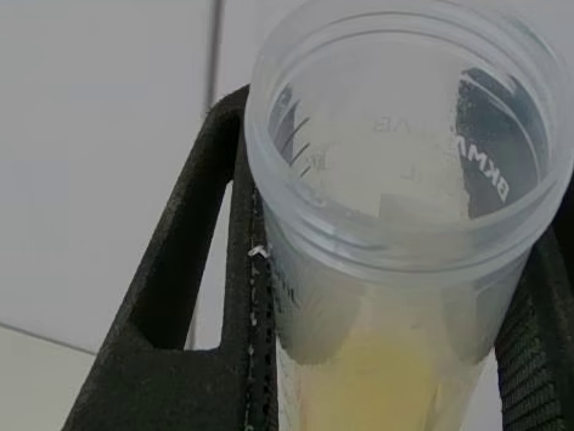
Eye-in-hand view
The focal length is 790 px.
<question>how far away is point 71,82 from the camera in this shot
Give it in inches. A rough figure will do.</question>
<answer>About 15 inches</answer>
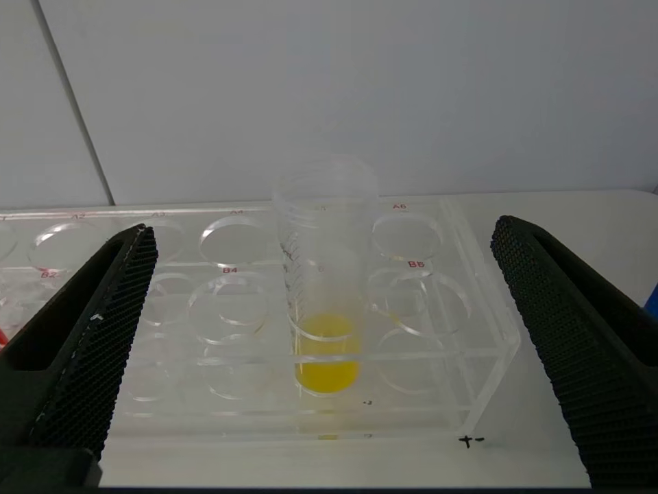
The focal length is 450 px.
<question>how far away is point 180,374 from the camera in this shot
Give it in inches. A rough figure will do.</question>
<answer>About 8 inches</answer>
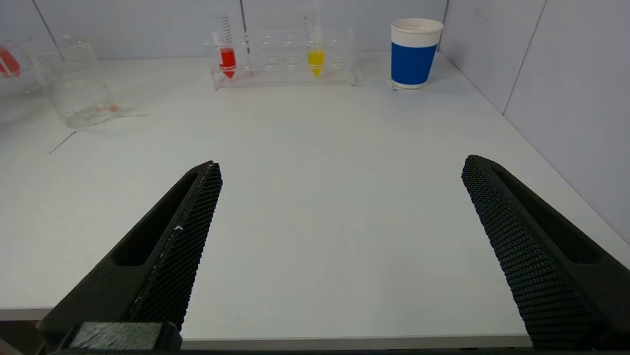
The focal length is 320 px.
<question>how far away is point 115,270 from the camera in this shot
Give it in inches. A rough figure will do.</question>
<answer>About 3 inches</answer>
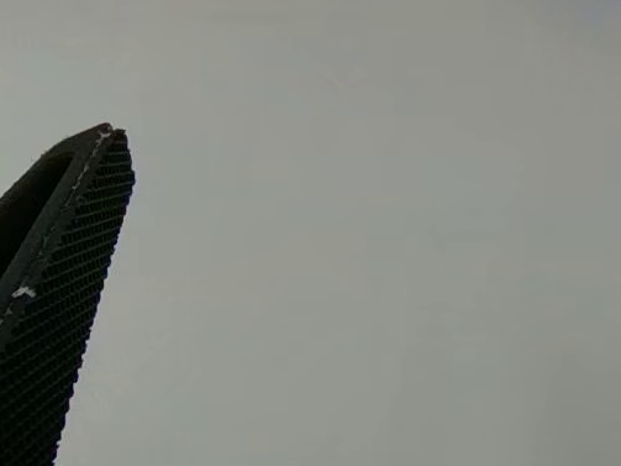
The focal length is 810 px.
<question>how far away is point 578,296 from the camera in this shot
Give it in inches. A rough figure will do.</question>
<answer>About 11 inches</answer>
